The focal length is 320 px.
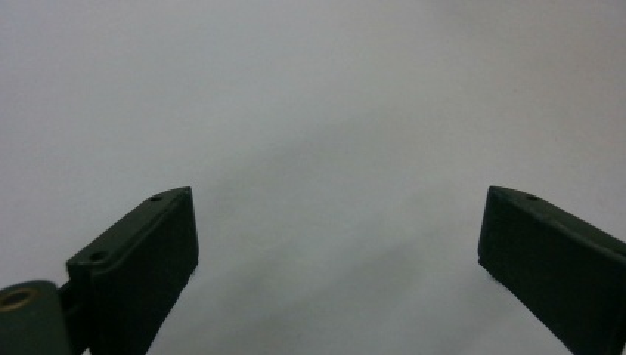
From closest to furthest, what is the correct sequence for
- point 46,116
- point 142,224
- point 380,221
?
1. point 142,224
2. point 380,221
3. point 46,116

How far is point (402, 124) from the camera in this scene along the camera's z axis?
0.514 feet

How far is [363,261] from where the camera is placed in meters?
0.124

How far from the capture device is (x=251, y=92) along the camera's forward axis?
0.555 feet

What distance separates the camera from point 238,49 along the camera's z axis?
0.614 feet

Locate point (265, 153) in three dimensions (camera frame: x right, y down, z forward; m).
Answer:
(-0.022, -0.011, 0.149)

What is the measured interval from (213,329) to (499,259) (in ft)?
0.312

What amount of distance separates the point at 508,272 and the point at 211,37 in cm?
19.2

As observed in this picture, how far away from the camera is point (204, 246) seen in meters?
0.128

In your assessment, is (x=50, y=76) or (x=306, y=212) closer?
(x=306, y=212)

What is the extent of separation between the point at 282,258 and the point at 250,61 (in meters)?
0.115

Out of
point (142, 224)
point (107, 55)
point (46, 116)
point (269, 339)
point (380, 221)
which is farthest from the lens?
point (107, 55)

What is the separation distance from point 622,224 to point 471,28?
130 millimetres

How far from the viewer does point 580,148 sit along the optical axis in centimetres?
14.9

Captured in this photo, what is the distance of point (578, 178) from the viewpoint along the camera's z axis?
141mm

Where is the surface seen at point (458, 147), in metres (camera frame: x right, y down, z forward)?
(0.068, -0.014, 0.150)

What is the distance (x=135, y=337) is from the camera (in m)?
0.064

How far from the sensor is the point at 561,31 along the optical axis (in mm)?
191

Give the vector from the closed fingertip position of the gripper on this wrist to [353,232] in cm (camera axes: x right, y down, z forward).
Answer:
(0.7, 1.5, 1.7)

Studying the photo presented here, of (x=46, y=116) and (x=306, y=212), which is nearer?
(x=306, y=212)

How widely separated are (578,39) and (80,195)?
278 millimetres

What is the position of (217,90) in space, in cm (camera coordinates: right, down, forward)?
(-5.1, -4.6, 17.0)

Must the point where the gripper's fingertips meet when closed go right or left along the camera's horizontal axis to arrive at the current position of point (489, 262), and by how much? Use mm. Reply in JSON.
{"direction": "right", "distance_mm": 41}

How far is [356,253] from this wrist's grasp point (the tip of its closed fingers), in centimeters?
2.6

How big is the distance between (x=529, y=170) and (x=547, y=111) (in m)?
0.040

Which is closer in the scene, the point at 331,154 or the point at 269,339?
the point at 269,339

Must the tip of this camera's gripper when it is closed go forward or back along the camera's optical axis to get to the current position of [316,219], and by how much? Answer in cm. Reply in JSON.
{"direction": "forward", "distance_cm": 1.9}
